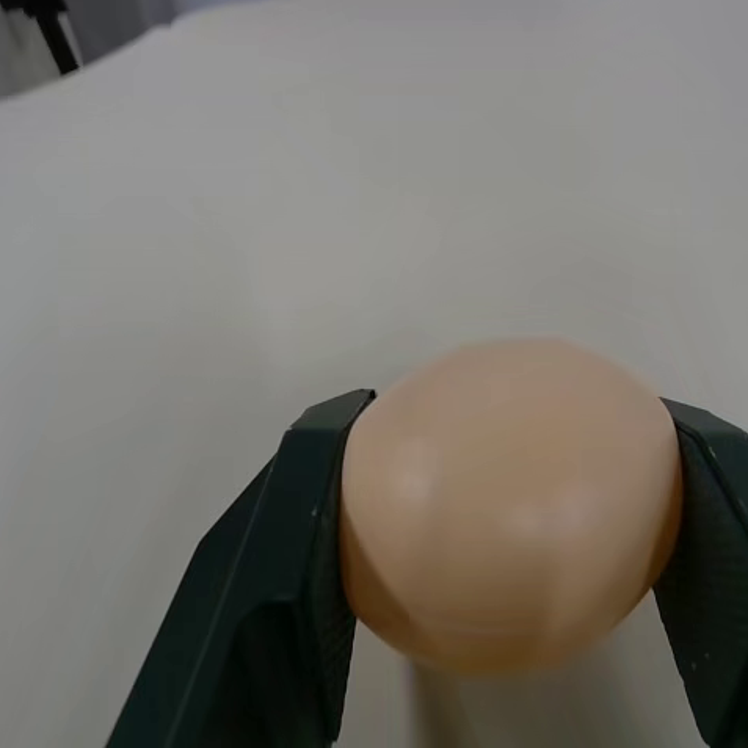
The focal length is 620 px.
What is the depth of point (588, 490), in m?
0.07
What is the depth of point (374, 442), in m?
0.07
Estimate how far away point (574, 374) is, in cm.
8.0
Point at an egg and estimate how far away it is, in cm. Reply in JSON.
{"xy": [507, 497], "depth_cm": 6.7}
